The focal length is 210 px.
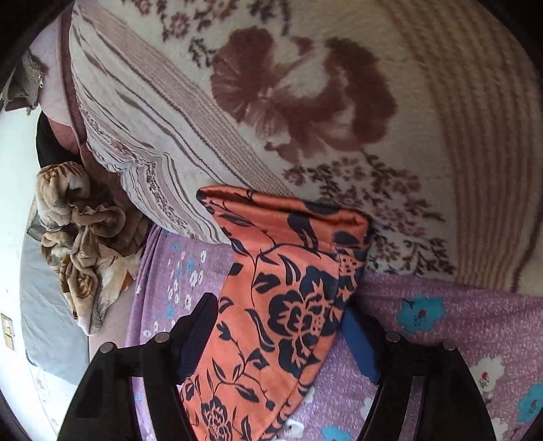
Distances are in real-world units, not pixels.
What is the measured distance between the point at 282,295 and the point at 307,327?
0.024 meters

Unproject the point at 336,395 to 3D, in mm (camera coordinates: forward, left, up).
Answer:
(106, -41, -105)

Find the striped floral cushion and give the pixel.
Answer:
(305, 101)

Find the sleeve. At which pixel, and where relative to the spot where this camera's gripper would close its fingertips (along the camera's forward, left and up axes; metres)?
(288, 287), offset (-0.014, -0.007, 0.009)

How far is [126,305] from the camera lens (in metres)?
0.401

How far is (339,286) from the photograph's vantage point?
0.095 meters

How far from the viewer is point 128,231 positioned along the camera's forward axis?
1.285ft

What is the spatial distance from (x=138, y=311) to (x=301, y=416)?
44.4 cm

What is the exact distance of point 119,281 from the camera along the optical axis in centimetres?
39.1

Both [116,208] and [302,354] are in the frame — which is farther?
[116,208]

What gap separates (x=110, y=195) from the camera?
342 millimetres

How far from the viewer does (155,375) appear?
0.047 metres

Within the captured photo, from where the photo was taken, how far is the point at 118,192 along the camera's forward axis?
1.176ft

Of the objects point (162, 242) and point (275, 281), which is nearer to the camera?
point (275, 281)

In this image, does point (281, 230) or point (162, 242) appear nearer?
point (281, 230)

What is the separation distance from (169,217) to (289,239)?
0.223 meters

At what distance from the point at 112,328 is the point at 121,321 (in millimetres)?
47

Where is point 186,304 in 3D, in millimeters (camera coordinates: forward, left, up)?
(297, 140, -104)

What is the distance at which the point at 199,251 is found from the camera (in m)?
0.306
